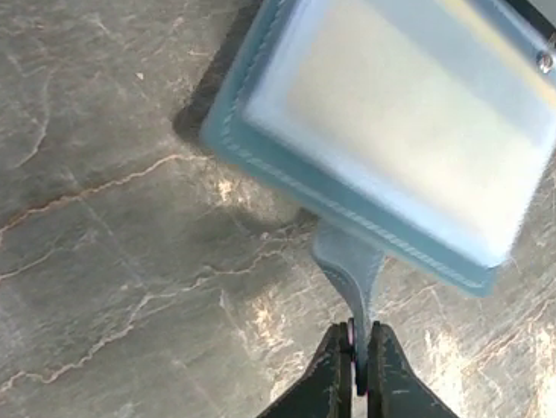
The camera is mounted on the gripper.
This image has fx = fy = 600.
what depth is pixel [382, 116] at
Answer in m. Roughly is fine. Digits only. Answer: 0.15
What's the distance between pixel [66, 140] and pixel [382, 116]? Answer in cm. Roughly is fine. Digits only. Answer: 7
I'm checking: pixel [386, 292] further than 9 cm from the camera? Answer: yes
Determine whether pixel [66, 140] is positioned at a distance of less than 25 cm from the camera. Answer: yes
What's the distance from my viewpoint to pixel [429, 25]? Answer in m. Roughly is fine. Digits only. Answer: 0.16
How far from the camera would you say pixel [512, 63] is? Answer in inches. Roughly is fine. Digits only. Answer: 7
